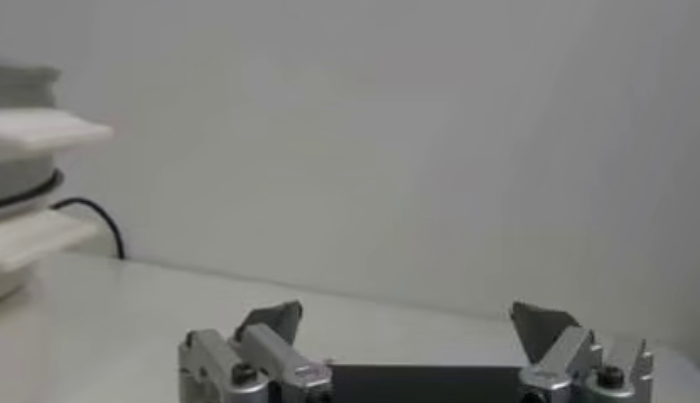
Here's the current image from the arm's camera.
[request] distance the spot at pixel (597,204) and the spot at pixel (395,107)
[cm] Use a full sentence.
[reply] From the spot at pixel (597,204) to the spot at pixel (395,107) it is 23.0 cm.
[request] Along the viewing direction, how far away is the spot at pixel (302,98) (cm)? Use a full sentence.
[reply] The distance between the lens and the spot at pixel (302,98) is 59.4 cm.
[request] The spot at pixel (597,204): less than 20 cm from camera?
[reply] no
